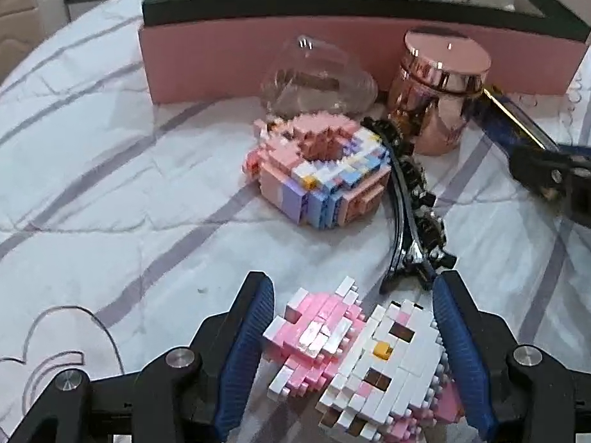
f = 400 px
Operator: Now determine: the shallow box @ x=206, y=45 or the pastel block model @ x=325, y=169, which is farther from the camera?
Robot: The shallow box.
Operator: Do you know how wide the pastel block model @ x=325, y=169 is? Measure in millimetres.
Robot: Roughly 56mm.
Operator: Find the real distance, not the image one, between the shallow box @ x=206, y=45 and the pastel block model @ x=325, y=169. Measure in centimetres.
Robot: Roughly 9.0cm.
